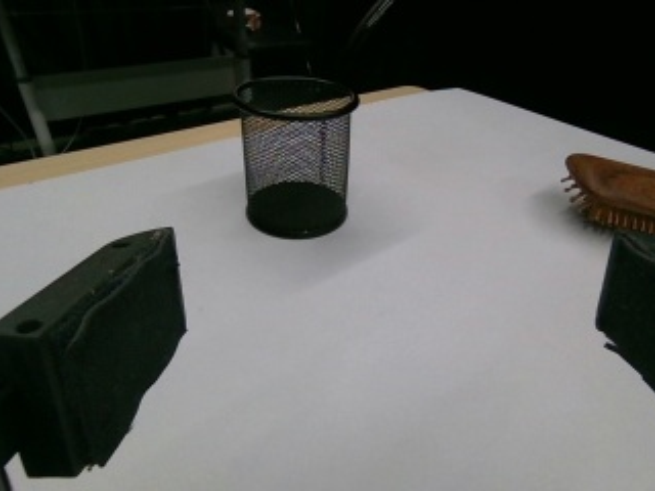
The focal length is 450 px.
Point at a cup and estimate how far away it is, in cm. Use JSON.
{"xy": [297, 154], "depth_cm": 30.2}
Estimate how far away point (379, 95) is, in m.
0.717
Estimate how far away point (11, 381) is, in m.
0.058
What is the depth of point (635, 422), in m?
0.230
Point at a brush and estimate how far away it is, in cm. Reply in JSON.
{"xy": [645, 193], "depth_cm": 35.7}
